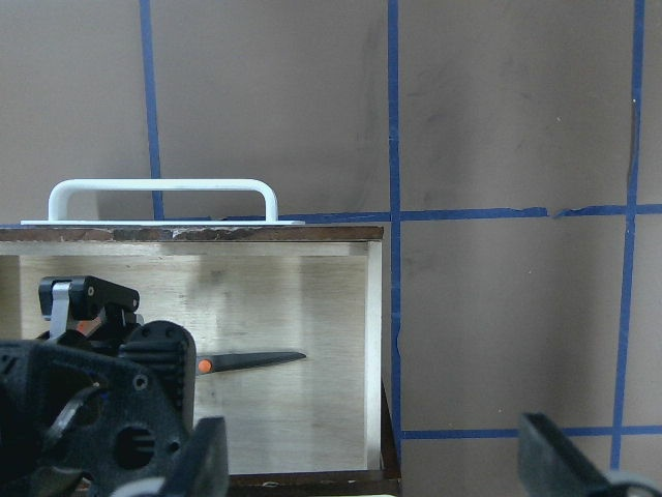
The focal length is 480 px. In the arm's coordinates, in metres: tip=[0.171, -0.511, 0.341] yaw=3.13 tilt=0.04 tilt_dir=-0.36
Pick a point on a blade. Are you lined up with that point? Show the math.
Blade: at (219, 362)
Spot straight below the gripper: (359, 298)
Gap right in the image ≈ -0.114 m
Gap up in the image ≈ -0.050 m
Image right, in the arm's axes = (cos(yaw), sin(yaw)) = (cos(3.13), sin(3.13)) = (-1.000, 0.012)
Image up, in the arm's axes = (-sin(yaw), cos(yaw)) = (-0.012, -1.000)
Move = gap right × image right + gap up × image up = -0.114 × (-1.000, 0.012) + (-0.050) × (-0.012, -1.000) = (0.115, 0.049) m
New position = tip + move = (0.171, -0.511) + (0.115, 0.049) = (0.286, -0.462) m
Length of the move = √(0.115² + 0.049²) = 0.125 m
Lined up (within 0.02 m)? 0.125 ≥ 0.02, so no
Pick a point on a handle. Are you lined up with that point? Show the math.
Handle: at (65, 188)
Spot straight below the gripper: (359, 298)
Gap right in the image ≈ -0.214 m
Gap up in the image ≈ 0.091 m
Image right, in the arm's axes = (cos(yaw), sin(yaw)) = (cos(3.13), sin(3.13)) = (-1.000, 0.012)
Image up, in the arm's axes = (-sin(yaw), cos(yaw)) = (-0.012, -1.000)
Move = gap right × image right + gap up × image up = -0.214 × (-1.000, 0.012) + 0.091 × (-0.012, -1.000) = (0.213, -0.094) m
New position = tip + move = (0.171, -0.511) + (0.213, -0.094) = (0.384, -0.605) m
Length of the move = √(0.213² + (-0.094)²) = 0.233 m
Lined up (within 0.02 m)? 0.233 ≥ 0.02, so no
